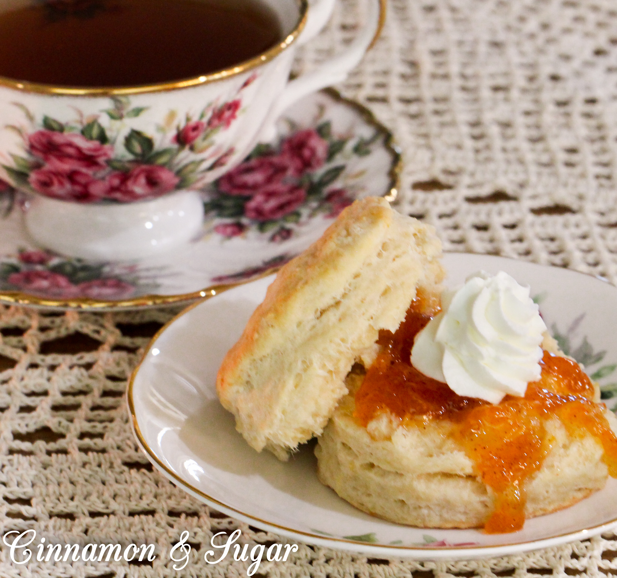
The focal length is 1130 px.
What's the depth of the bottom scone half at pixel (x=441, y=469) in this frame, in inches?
Looks like 9 in.
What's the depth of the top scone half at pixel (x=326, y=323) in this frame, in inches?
Looks like 10 in.
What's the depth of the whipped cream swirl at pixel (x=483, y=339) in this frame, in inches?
Looks like 10 in.
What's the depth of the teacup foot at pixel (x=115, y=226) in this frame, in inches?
Looks like 13 in.
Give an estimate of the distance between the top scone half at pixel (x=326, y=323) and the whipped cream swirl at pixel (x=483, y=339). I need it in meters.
The distance is about 0.03 m.
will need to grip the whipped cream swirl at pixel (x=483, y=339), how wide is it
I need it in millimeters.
29 mm wide.
